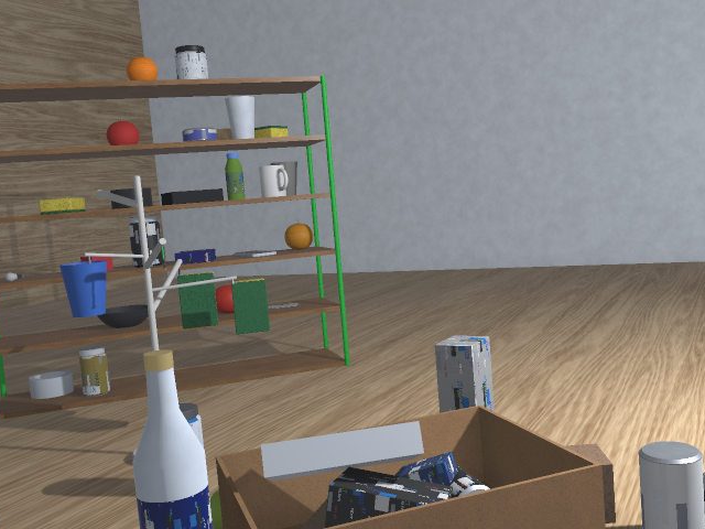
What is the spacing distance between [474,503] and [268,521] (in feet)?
1.161

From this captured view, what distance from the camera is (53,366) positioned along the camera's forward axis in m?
2.424

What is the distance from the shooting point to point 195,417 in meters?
1.244

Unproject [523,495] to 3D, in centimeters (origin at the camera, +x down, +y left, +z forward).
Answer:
(25.6, -19.0, 83.8)

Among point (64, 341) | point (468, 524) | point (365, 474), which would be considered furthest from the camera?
point (64, 341)

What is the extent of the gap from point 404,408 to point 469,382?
0.461 meters

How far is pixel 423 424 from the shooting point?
3.672 ft

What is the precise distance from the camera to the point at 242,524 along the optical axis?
0.846 m

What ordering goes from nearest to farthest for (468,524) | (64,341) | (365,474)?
(468,524) → (365,474) → (64,341)

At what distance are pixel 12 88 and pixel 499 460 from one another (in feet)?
4.554

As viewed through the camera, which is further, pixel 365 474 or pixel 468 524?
pixel 365 474

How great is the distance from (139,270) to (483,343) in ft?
3.328

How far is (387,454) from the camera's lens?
2.949ft

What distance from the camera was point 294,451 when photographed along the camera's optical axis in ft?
2.950

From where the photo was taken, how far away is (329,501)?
885 mm

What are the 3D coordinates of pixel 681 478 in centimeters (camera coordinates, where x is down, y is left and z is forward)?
(25.4, -39.0, 88.6)

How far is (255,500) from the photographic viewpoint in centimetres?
104.6

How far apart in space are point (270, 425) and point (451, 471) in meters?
0.651

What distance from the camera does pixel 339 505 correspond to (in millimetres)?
882

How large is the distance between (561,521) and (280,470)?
32.8 cm

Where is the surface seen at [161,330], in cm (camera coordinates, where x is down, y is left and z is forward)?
(16.3, 47.3, 191.5)

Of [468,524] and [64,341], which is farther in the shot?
[64,341]
